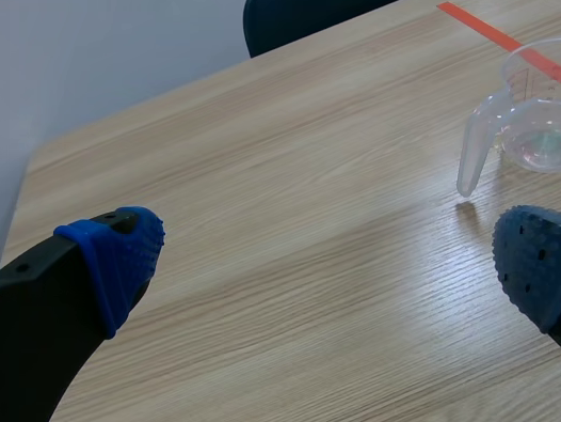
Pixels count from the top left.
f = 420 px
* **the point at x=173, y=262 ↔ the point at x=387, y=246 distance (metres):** 0.21
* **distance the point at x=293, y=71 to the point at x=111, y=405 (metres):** 0.47
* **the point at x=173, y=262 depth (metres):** 0.43
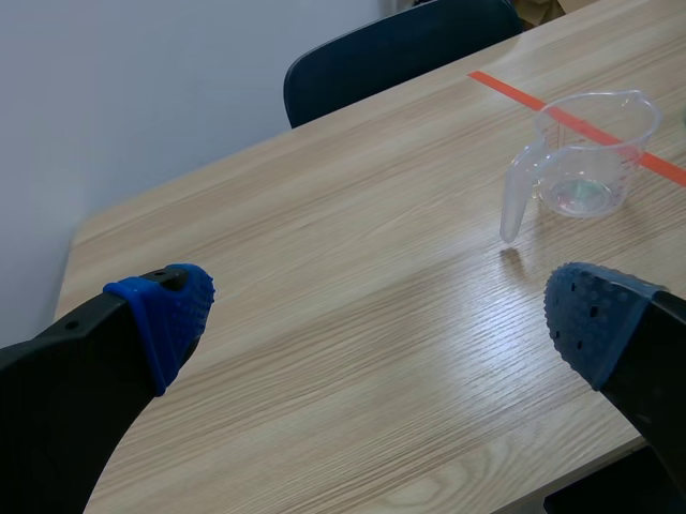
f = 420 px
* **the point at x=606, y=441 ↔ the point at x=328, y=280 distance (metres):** 0.27
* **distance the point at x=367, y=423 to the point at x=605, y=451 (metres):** 0.16
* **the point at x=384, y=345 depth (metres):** 0.37
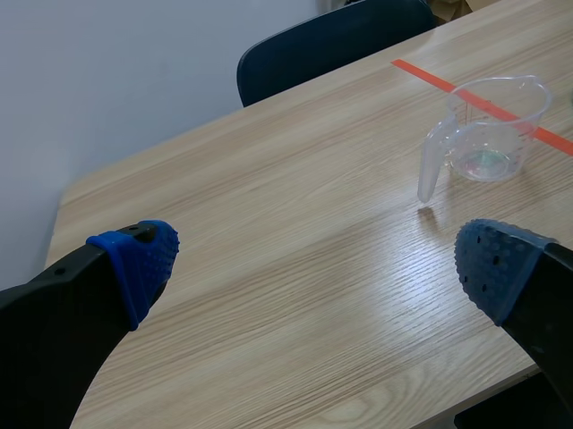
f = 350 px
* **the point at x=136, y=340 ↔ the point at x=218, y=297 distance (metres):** 0.10
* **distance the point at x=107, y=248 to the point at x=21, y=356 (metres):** 0.03
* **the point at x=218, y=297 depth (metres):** 0.39
